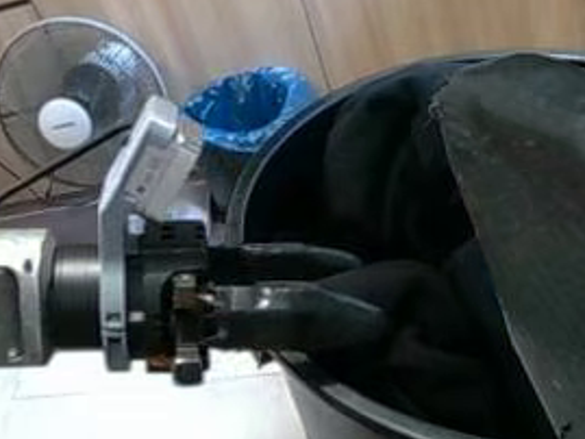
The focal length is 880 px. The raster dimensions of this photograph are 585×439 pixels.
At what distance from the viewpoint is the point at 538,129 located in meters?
0.084

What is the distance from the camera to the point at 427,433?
0.370 metres

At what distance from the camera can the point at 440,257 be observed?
0.442 m

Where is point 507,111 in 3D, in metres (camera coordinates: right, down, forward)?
(0.021, -0.011, 0.090)

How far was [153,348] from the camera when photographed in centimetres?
39.7

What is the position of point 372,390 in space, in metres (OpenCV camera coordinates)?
(0.034, 0.074, 0.405)

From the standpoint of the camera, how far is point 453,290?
1.349 ft

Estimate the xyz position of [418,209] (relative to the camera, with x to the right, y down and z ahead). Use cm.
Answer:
(6.1, -0.6, 45.3)

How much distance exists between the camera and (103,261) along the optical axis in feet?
1.288

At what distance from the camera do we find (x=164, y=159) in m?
0.403

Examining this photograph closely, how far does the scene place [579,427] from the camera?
0.083m

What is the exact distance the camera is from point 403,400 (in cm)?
39.7
